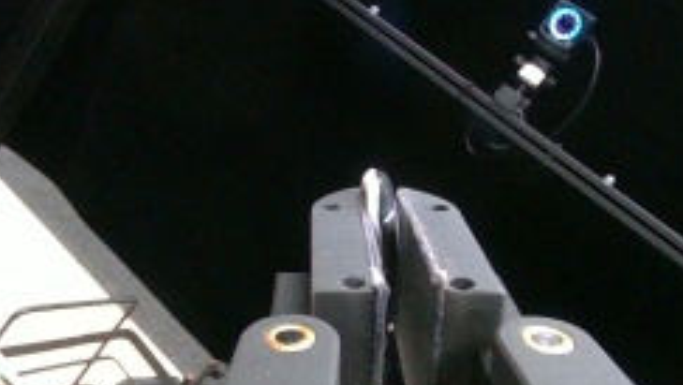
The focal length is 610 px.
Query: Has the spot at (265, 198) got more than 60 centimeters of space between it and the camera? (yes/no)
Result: Yes
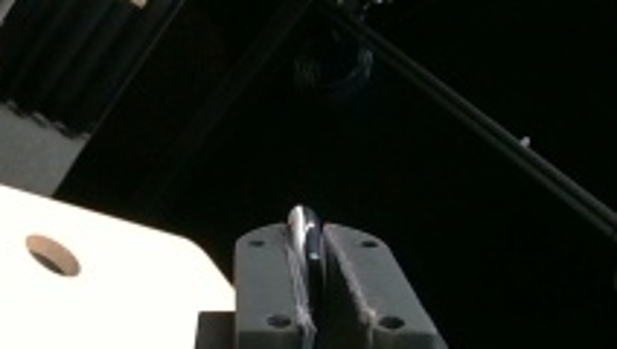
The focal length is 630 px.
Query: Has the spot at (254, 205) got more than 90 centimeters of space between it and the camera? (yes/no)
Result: Yes
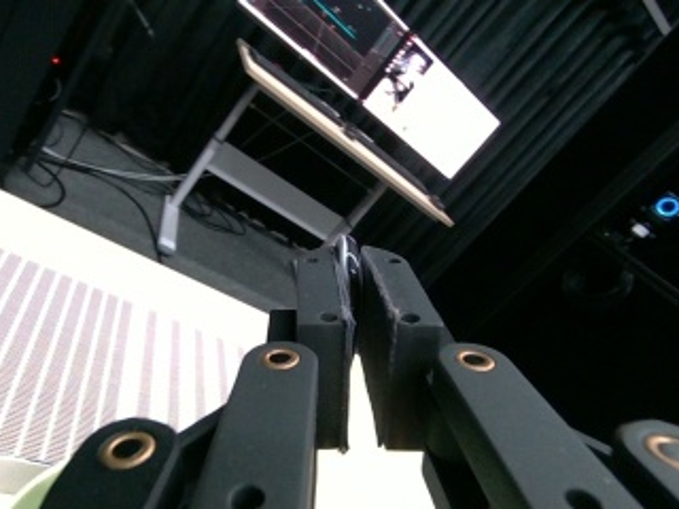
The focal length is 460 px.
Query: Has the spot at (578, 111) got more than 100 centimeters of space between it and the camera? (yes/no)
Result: Yes
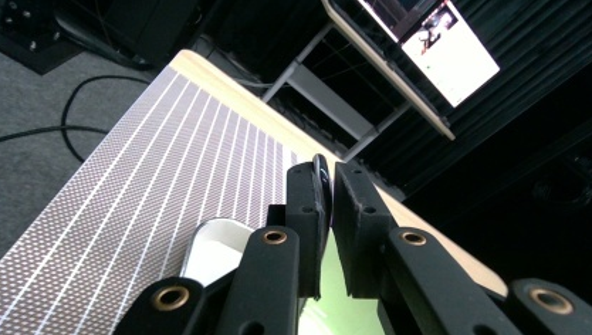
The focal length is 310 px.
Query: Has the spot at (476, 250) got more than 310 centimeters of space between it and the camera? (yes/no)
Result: No
